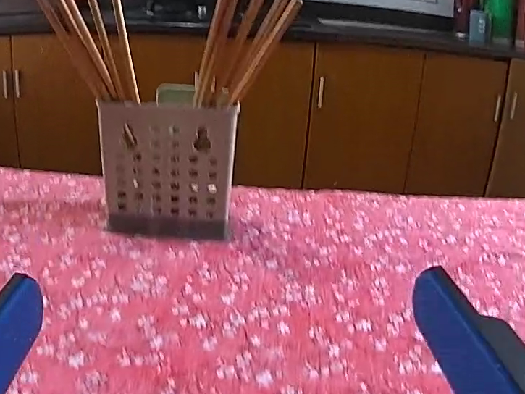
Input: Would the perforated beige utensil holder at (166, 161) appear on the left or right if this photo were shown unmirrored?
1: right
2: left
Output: 2
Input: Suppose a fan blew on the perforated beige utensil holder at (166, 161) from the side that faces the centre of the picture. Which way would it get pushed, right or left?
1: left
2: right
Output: 1
